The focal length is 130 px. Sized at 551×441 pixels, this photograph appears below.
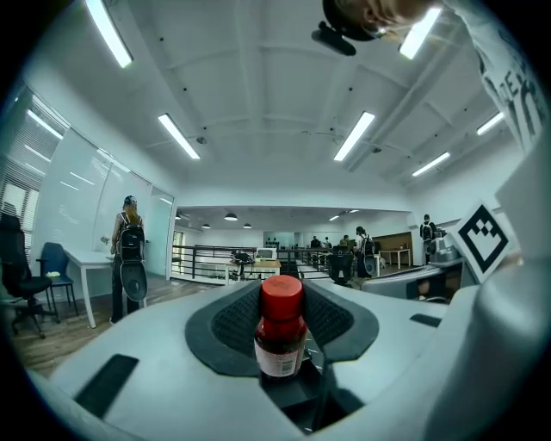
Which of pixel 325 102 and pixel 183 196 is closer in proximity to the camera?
pixel 325 102

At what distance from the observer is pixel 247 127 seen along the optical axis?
2.637 metres

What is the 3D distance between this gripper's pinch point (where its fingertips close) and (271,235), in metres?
5.280

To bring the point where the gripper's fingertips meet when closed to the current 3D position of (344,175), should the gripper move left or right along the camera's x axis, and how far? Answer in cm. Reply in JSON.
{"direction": "right", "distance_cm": 207.2}

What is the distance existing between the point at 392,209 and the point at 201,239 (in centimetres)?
738.3

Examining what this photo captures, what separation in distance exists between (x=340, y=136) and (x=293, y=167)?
1.807 metres

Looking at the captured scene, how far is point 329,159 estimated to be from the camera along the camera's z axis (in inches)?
140.14

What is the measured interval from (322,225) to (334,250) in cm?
291.0

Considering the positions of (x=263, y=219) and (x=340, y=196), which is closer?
(x=340, y=196)

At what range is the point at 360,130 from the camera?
1623 mm

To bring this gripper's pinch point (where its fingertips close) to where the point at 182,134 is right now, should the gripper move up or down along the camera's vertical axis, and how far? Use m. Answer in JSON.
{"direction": "up", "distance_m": 1.490}

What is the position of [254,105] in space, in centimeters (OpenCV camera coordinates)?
(-47.7, -227.7, 209.1)

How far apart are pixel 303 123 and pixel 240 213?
13.155 ft

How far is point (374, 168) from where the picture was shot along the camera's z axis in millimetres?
3498

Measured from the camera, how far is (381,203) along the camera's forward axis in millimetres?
3523

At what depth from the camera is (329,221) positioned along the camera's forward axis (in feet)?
17.257

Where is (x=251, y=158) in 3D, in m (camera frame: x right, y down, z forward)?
(-0.799, -1.845, 3.680)

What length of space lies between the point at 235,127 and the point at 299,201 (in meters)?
2.473

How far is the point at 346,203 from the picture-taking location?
11.440ft

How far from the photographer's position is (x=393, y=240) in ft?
14.422

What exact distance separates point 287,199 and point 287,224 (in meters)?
1.956

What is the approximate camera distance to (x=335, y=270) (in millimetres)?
2460

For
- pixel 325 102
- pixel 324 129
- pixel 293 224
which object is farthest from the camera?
pixel 293 224

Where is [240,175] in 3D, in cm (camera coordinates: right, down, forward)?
(-108.3, -125.8, 355.8)

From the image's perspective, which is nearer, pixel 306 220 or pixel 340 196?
pixel 340 196

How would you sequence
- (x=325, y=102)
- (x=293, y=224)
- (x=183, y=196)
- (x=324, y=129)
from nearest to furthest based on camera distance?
(x=325, y=102) → (x=324, y=129) → (x=183, y=196) → (x=293, y=224)

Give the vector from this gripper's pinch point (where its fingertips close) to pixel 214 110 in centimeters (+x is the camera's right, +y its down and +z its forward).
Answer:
(-134.5, -234.0, 199.3)
